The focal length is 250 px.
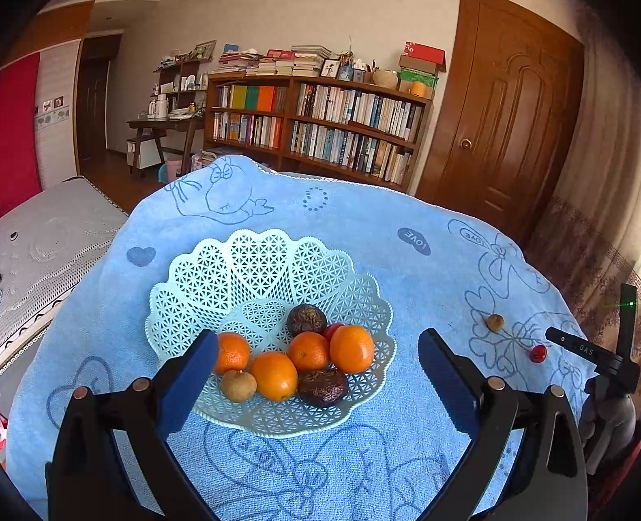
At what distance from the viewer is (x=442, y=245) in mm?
458

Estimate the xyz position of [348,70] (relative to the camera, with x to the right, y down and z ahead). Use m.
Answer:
(0.167, -1.089, 1.120)

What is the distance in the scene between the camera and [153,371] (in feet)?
0.53

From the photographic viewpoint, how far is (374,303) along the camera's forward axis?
24.1cm

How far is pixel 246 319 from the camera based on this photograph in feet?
0.81

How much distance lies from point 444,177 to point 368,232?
47.77 inches

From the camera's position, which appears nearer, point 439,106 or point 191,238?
point 191,238

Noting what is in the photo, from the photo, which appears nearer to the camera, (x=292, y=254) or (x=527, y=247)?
(x=292, y=254)

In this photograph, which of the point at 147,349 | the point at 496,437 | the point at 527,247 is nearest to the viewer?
the point at 496,437

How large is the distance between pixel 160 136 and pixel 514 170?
3462 millimetres

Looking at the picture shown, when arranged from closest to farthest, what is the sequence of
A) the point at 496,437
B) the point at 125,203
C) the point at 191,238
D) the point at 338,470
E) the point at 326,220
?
1. the point at 496,437
2. the point at 338,470
3. the point at 191,238
4. the point at 326,220
5. the point at 125,203

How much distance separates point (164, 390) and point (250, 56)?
1.91 metres

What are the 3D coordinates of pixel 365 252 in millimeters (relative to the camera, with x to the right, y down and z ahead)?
(69, -13, 382)

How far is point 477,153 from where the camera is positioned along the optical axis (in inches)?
45.75

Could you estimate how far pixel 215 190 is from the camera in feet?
1.18

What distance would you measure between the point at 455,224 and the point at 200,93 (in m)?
2.50

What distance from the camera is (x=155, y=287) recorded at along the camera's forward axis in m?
0.18

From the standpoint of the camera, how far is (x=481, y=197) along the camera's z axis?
1.26 m

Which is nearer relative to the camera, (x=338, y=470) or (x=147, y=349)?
(x=338, y=470)

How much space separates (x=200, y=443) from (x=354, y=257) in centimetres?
30.6

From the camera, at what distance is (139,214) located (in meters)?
0.26

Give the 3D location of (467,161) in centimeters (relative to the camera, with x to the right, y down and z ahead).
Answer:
(87.9, -58.7, 121.8)

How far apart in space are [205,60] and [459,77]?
2.17m
